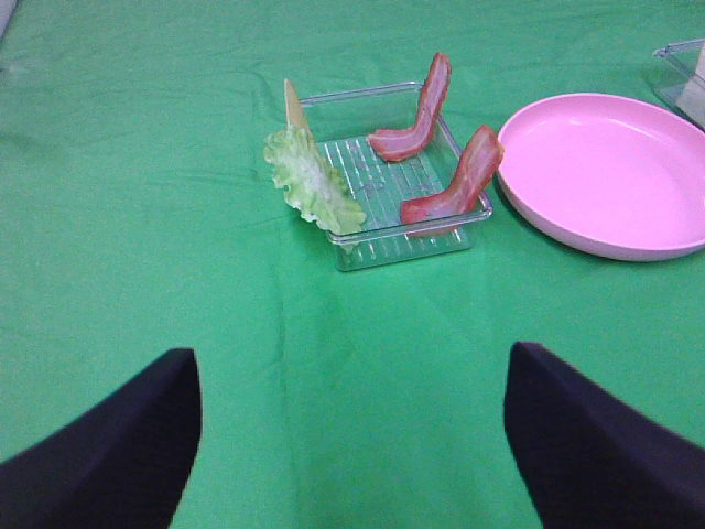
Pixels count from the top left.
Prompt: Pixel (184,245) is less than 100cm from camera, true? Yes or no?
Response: yes

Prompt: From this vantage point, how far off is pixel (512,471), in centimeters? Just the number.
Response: 34.7

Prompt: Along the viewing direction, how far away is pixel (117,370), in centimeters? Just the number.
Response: 39.3

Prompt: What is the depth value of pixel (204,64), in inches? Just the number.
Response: 25.9

